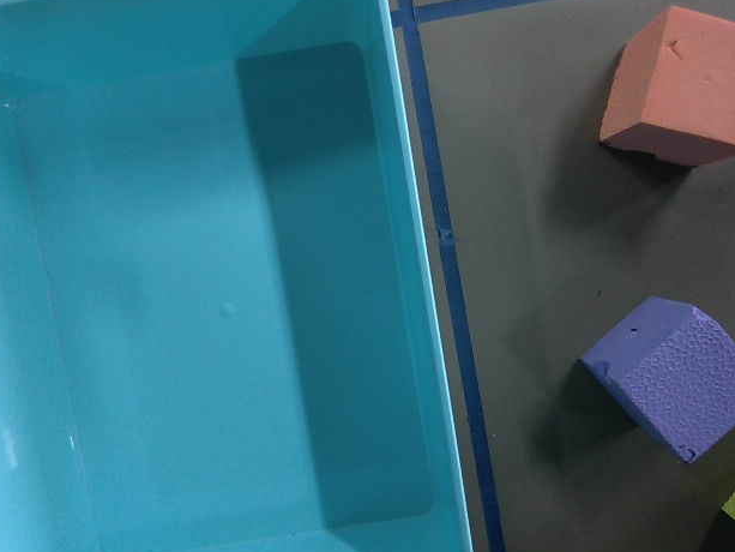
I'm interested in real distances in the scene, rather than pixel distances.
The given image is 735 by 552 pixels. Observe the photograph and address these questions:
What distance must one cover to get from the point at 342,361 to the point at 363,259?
0.066 meters

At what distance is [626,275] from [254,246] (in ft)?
0.764

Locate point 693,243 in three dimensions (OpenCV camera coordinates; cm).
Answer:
(20.3, -2.1, 34.4)

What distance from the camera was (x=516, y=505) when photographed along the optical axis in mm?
359

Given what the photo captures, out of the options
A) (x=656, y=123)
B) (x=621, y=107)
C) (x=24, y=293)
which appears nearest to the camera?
(x=656, y=123)

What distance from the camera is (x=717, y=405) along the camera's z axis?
295mm

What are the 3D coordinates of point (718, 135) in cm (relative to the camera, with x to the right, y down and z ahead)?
(18.1, -7.3, 28.5)

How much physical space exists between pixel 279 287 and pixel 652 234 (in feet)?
0.770

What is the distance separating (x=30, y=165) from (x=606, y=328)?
37.4 centimetres

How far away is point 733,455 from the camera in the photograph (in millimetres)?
353

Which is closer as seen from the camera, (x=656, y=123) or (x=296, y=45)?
(x=656, y=123)

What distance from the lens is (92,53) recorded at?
0.304 metres

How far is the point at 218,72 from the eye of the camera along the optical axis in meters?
0.342

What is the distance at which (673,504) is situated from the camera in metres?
0.356

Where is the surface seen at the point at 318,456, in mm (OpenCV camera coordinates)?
(-31, 116, 358)

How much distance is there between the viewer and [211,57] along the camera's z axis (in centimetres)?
33.3

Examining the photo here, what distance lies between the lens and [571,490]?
357 millimetres

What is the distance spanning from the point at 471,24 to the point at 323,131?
11.1cm

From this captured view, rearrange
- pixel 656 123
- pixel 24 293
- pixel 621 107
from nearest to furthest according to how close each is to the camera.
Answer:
pixel 656 123 < pixel 621 107 < pixel 24 293

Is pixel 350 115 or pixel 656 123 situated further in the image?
pixel 350 115

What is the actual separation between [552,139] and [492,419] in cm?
17.9

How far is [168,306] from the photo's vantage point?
0.353 m
